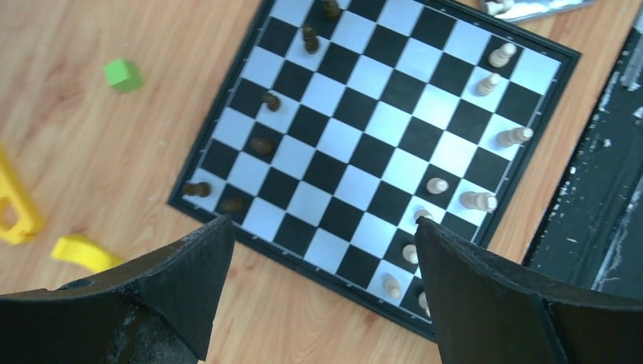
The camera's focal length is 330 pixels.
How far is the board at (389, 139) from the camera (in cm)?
33.3
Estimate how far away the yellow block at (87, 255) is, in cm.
36.8
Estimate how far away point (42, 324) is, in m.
0.049
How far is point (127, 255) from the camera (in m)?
0.375
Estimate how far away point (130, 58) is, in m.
0.380
